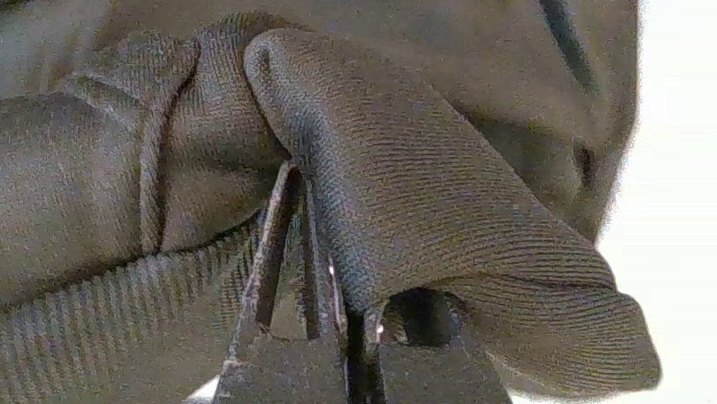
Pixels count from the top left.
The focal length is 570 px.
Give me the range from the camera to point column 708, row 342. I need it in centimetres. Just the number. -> 26.5
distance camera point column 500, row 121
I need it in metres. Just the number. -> 0.217
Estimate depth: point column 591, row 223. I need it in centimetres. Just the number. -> 25.0
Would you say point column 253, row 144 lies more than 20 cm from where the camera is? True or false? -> False
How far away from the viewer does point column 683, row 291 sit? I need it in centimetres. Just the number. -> 26.3
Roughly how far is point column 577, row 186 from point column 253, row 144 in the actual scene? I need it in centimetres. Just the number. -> 15.5
